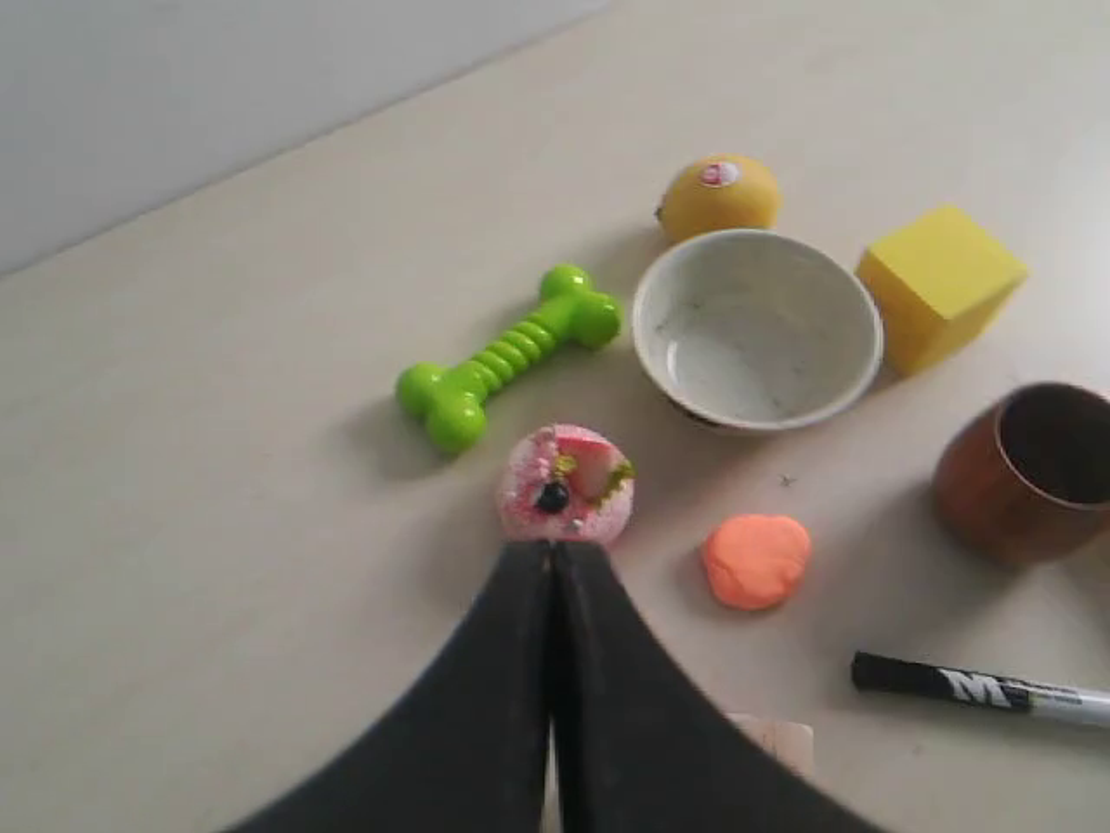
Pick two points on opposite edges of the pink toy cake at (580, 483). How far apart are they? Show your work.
Actual span ≈ 6.4 cm
Opposite edges: (502, 479), (632, 486)
Span in the image = √((632 - 502)² + (486 - 479)²) = 130 px
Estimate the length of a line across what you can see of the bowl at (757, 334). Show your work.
Actual span ≈ 12.7 cm
Opposite edges: (633, 330), (881, 330)
Span in the image = 881 - 633 = 248 px
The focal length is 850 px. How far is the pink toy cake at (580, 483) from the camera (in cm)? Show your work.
Distance = focal length × actual span / span in the image = 850 × 6.4 / 130 = 41.8 cm
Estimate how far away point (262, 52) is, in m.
0.532
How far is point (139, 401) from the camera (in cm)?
48.9
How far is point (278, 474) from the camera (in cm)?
46.4
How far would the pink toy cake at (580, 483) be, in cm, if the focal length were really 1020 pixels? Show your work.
Distance = focal length × actual span / span in the image = 1020 × 6.4 / 130 = 50.2 cm
